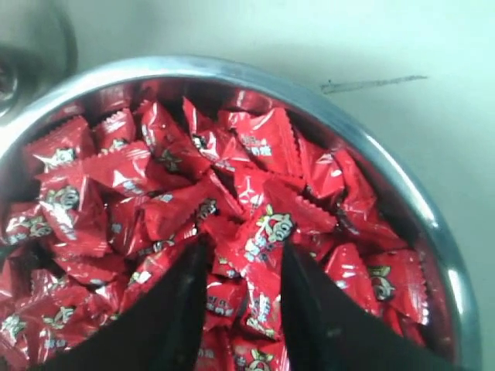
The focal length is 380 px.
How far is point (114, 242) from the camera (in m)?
0.17
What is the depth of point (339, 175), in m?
0.15
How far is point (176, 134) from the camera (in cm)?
17.1
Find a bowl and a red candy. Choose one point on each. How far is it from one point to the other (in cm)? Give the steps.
Bowl: at (217, 83), depth ≈ 14.2 cm
Red candy: at (396, 273), depth ≈ 15.0 cm
Offset across the image ≈ 10.0 cm
Depth offset = 15.0 − 14.2 = 0.8 cm
Distance = √(offset across the image² + depth offset²) = √(10.0² + 0.8²) = 10.0 cm
